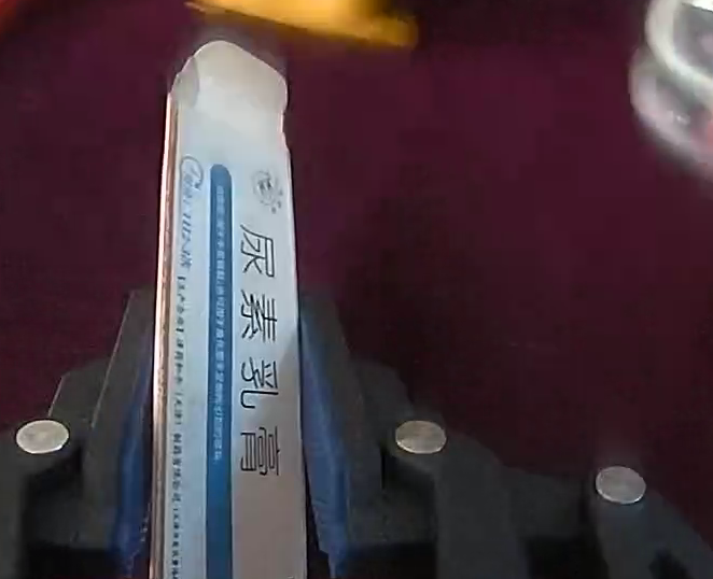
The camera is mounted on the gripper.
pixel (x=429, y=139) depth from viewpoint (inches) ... 6.0
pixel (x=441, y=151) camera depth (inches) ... 5.9
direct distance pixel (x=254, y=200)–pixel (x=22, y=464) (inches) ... 2.3
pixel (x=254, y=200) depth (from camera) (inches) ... 4.4
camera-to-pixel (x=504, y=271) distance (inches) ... 5.4
